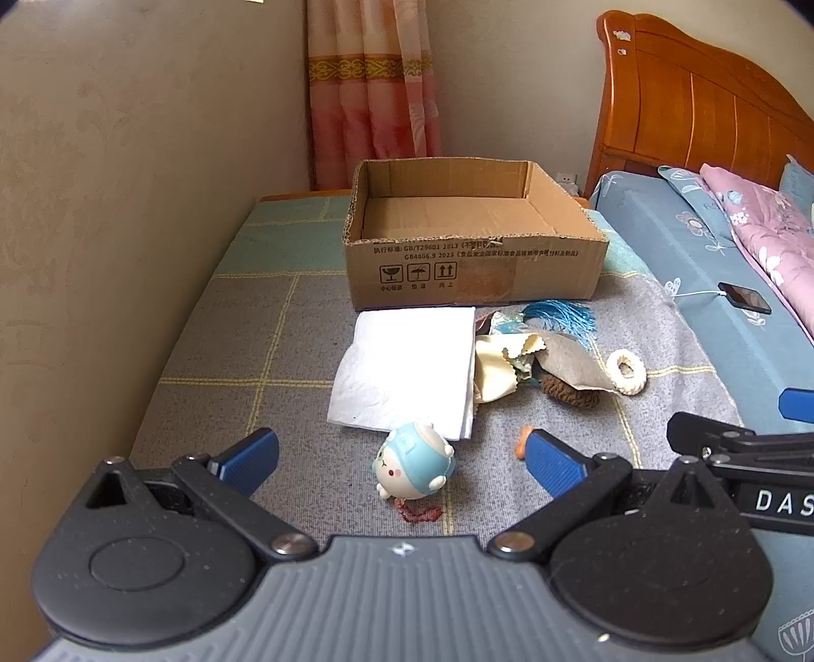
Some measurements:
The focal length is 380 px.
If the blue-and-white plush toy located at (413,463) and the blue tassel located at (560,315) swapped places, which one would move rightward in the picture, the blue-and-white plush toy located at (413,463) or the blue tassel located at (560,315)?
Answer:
the blue-and-white plush toy
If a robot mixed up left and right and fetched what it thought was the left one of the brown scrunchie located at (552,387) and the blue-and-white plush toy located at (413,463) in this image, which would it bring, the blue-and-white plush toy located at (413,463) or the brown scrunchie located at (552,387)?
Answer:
the brown scrunchie
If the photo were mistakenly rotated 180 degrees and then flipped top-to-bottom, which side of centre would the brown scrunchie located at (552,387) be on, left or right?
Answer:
left
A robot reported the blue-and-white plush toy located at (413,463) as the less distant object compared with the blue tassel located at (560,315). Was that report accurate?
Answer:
yes
